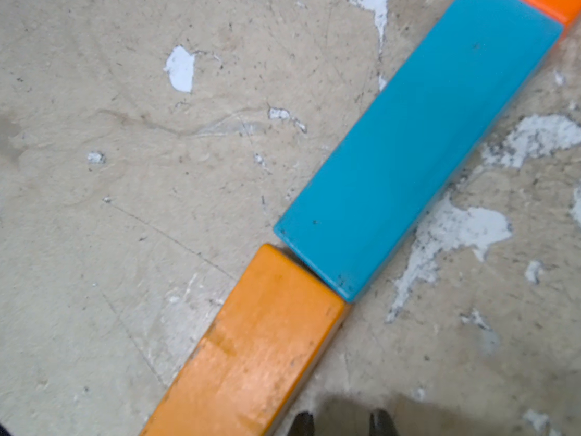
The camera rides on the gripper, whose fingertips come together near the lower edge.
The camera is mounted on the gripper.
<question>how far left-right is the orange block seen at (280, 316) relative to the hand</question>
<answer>Left: 1.6 centimeters.</answer>
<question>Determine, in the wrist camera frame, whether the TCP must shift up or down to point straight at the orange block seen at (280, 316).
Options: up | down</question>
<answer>up</answer>
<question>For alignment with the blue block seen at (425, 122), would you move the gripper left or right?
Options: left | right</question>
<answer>right</answer>
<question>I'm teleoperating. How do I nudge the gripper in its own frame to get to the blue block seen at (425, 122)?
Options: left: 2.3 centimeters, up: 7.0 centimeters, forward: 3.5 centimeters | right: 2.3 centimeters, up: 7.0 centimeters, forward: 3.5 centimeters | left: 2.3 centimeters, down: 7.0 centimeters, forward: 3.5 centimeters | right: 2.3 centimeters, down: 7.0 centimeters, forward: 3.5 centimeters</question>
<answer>right: 2.3 centimeters, up: 7.0 centimeters, forward: 3.5 centimeters</answer>
